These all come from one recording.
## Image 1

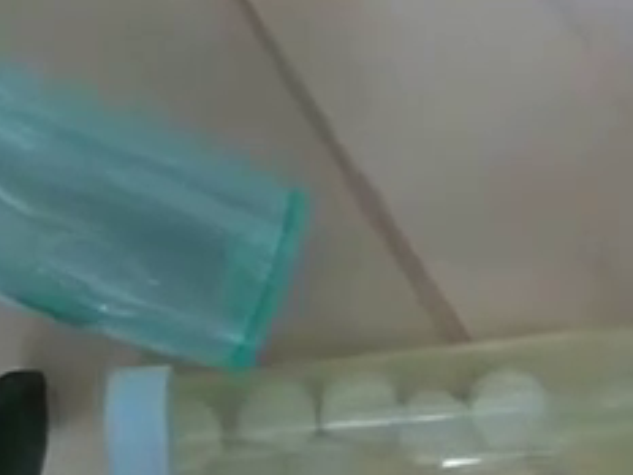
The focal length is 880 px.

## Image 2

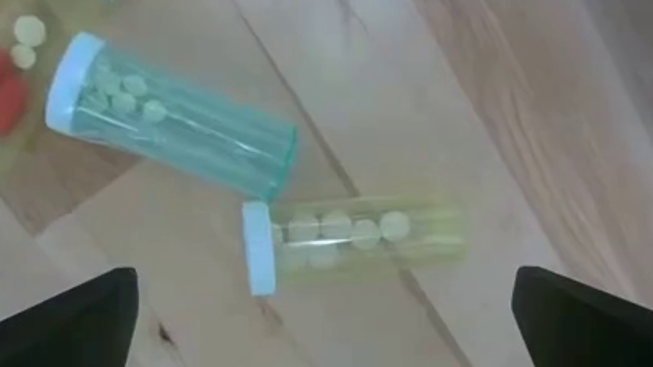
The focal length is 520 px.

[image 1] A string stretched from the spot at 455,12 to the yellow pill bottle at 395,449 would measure 2.0 in.
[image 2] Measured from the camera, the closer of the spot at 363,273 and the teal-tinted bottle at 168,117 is the teal-tinted bottle at 168,117.
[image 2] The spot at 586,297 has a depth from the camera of 3.6 in.
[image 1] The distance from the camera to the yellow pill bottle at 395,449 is 4.1 in.
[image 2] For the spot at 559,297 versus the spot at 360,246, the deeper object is the spot at 360,246.
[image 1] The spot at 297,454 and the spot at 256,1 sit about 2.0 in from each other.
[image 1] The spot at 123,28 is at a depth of 3.8 in.
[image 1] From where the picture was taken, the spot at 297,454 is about 4.0 in away.
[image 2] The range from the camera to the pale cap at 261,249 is 5.3 in.
